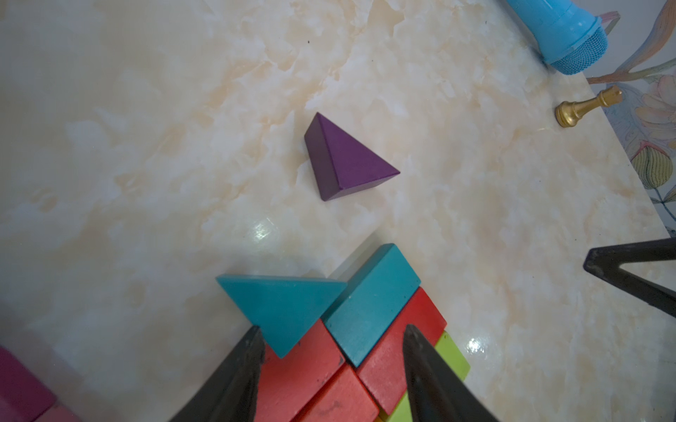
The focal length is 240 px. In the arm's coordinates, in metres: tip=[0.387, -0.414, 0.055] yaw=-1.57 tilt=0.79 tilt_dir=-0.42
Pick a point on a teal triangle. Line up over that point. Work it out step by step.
Teal triangle: at (282, 311)
Where the gripper would land: (315, 325)
Error right in the image ≈ -0.020 m
Error up in the image ≈ 0.010 m
Image right, in the arm's axes = (cos(yaw), sin(yaw)) = (cos(-1.57), sin(-1.57)) = (0.001, -1.000)
Image up, in the arm's axes = (-sin(yaw), cos(yaw)) = (1.000, 0.001)
Move = error right · image right + error up · image up = -0.020 · (0.001, -1.000) + 0.010 · (1.000, 0.001) = (0.010, 0.020) m
New position = tip + move = (0.387, -0.414) + (0.010, 0.020) = (0.397, -0.394) m
Length of the move = √(0.010² + 0.020²) = 0.022 m
Lined up to begin with (within 0.02 m)? 0.022 ≥ 0.02, so no
